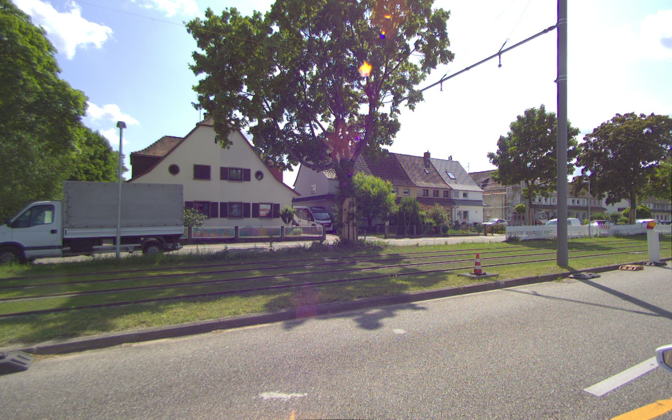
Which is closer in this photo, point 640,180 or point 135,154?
point 135,154

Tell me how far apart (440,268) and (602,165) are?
3391 centimetres

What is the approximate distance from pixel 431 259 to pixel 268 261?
18.8 feet

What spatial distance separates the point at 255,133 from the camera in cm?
1715

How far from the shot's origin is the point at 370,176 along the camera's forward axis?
118ft

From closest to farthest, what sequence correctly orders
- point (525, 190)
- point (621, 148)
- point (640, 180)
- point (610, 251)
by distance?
point (610, 251) → point (525, 190) → point (621, 148) → point (640, 180)

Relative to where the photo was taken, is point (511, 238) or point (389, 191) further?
point (389, 191)

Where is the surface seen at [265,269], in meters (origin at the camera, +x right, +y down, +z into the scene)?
(-2.17, 1.63, 10.21)

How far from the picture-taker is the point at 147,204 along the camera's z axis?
512 inches

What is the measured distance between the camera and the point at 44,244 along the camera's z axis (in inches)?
451

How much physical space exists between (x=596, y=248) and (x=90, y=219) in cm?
2178

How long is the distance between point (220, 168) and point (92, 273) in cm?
1934

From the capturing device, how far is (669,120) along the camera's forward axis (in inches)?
1324

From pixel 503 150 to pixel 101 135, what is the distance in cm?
4139

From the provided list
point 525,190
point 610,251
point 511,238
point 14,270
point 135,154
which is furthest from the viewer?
point 525,190

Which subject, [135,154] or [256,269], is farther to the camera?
[135,154]

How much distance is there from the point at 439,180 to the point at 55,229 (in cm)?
4329

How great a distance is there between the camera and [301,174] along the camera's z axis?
43.0 metres

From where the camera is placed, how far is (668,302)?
20.2 feet

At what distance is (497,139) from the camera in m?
27.4

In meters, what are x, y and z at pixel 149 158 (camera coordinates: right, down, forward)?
(-14.64, -3.99, 26.67)

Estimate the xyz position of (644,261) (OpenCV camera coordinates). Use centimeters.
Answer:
(1078, 165, 1214)

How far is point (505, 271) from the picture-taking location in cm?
924
